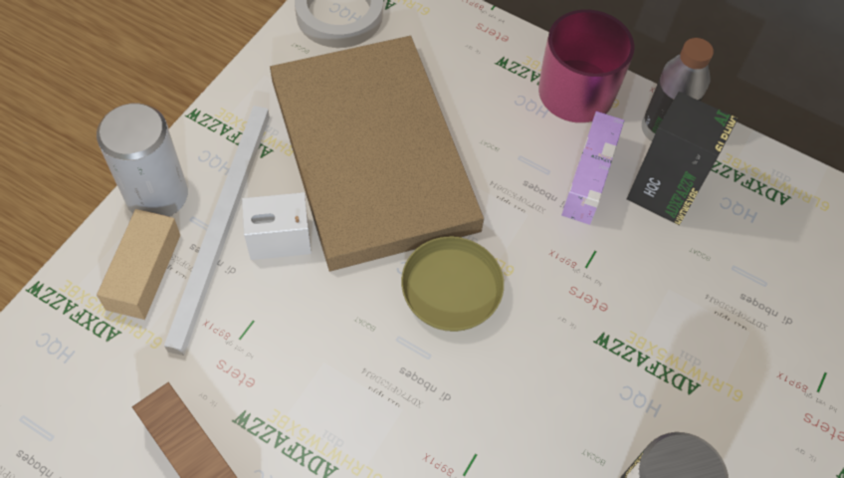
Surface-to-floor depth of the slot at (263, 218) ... 0.5 inches
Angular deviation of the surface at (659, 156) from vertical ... 0 degrees
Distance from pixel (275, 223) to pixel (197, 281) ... 3.8 inches
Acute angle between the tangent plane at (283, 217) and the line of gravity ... 90 degrees
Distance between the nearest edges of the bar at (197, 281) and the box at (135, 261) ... 1.2 inches
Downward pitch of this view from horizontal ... 61 degrees
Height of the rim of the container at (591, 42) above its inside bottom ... 3.1 inches
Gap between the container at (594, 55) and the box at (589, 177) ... 0.7 inches
